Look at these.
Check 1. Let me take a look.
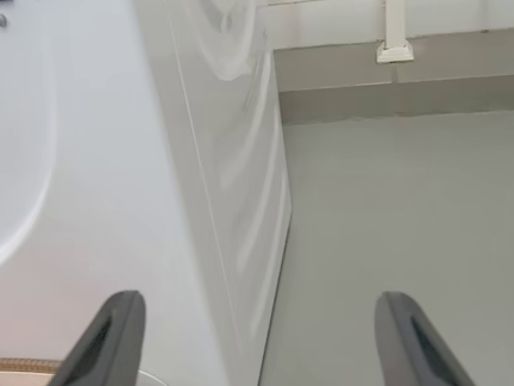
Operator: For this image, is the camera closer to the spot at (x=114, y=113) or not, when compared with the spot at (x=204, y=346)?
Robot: yes
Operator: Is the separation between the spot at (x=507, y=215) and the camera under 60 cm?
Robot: no
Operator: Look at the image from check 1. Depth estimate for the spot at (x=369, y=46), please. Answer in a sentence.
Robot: The spot at (x=369, y=46) sits about 126.7 cm away.
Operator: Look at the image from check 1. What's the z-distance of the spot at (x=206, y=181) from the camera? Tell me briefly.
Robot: 47.1 cm from the camera.
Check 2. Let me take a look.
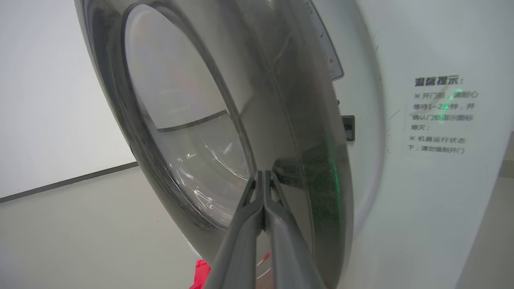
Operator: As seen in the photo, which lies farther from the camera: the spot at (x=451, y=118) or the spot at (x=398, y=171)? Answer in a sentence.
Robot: The spot at (x=398, y=171) is the more distant one.
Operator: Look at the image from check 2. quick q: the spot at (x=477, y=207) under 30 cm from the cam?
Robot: yes
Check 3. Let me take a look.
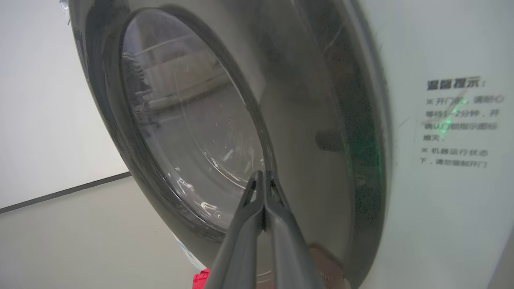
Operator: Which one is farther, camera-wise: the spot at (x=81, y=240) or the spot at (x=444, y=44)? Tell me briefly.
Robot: The spot at (x=81, y=240), I'd say.
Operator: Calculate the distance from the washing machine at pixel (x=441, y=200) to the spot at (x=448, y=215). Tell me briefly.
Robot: Somewhere around 1.0 cm.
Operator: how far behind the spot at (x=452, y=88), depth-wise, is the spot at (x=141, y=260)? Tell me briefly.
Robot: About 62.1 cm.
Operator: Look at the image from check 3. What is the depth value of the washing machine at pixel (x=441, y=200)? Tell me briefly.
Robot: Roughly 11.0 cm from the viewpoint.
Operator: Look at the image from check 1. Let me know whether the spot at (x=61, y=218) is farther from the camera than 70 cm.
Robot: no
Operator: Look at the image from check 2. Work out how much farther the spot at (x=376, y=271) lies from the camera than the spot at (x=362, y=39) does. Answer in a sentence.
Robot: That's about 5.7 cm.
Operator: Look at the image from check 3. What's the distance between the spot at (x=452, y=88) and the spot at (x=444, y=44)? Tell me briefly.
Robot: 2.0 cm or so.
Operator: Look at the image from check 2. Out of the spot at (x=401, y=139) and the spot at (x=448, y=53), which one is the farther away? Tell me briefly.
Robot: Farther: the spot at (x=401, y=139)
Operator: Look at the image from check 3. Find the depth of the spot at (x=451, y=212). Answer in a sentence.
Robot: That's 10.9 cm.
